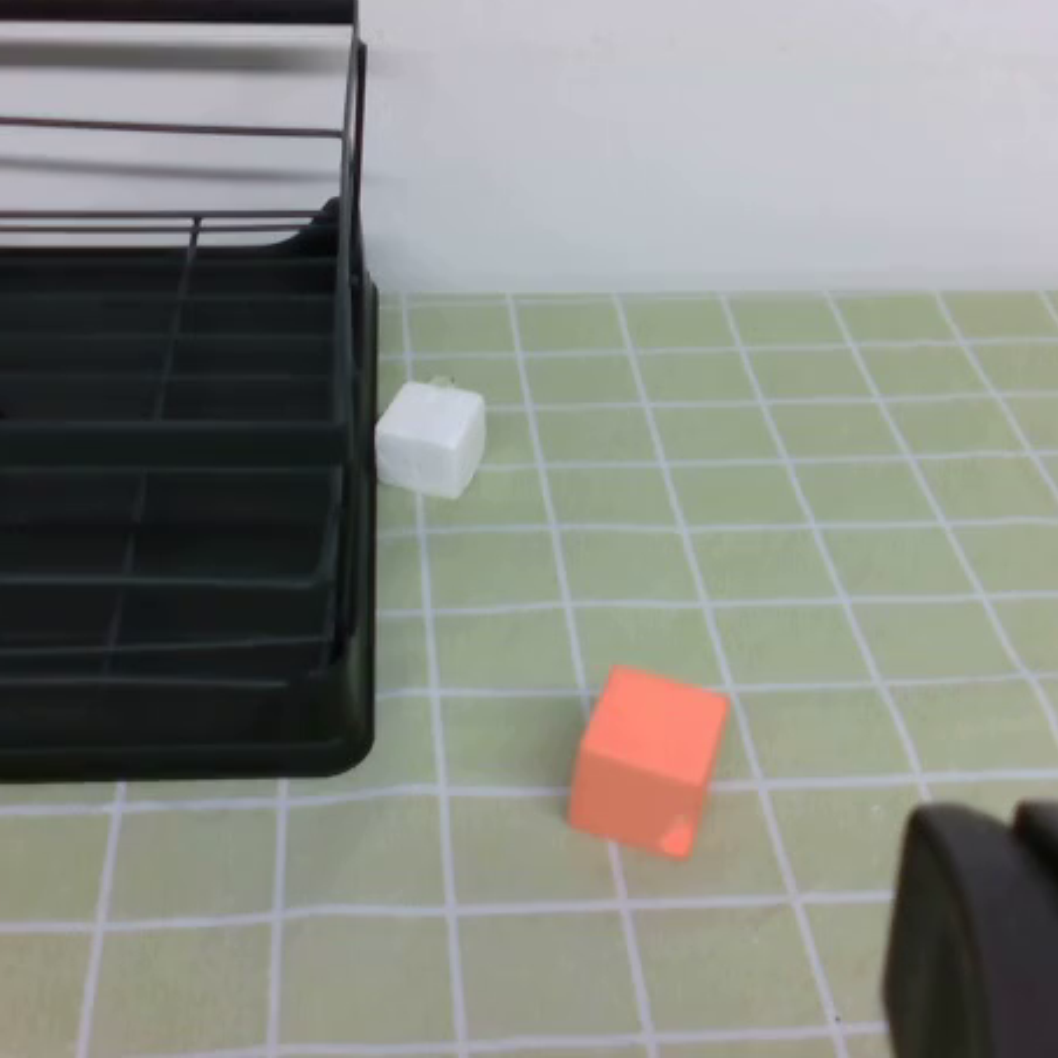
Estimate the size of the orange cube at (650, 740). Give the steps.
True span ≈ 4.8 cm
Endpoints: (622, 844), (667, 679)
Span in the image = √((667 - 622)² + (844 - 679)²) = 171 px
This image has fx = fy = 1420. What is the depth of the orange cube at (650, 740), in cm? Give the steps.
Distance = focal length · true span / span in the image = 1420 · 4.8 / 171 = 39.9 cm
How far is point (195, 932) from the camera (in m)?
0.375
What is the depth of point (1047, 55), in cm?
61.8
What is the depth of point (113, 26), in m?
0.590
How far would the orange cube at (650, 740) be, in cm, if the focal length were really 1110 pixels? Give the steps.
Distance = focal length · true span / span in the image = 1110 · 4.8 / 171 = 31.2 cm
